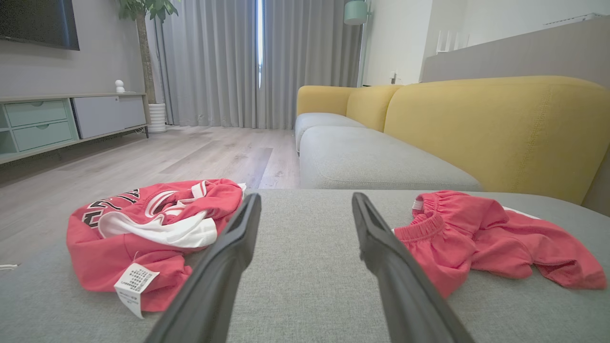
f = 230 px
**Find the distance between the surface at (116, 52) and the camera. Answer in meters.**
2.509 m.

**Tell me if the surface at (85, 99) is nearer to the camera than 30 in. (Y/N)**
N.

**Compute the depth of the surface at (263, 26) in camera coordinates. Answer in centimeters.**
325.8 cm.

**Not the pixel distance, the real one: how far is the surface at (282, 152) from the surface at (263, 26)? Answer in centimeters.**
215.8 cm.

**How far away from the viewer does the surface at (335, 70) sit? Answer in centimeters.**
351.4 cm.

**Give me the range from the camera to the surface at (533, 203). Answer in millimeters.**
488 mm.

